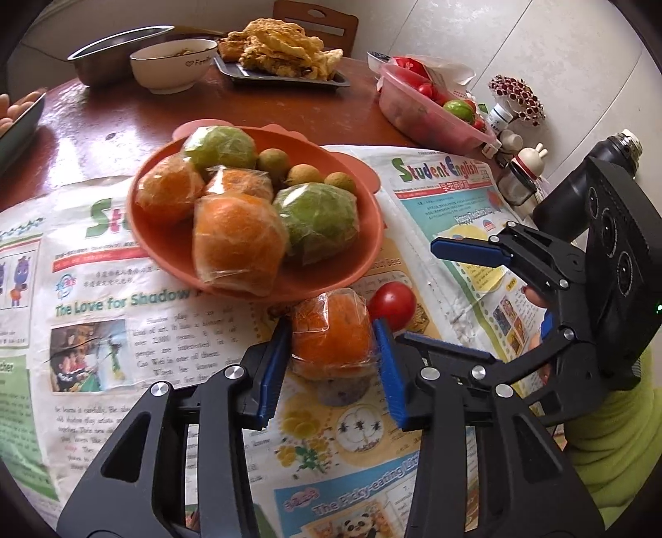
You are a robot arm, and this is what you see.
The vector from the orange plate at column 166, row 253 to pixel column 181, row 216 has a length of two centimetres.
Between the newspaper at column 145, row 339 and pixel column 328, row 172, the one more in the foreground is the newspaper at column 145, row 339.
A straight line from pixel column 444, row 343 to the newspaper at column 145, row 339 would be fifteen centimetres long.
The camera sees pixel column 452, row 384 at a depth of seven centimetres.
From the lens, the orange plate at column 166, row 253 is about eleven centimetres away.
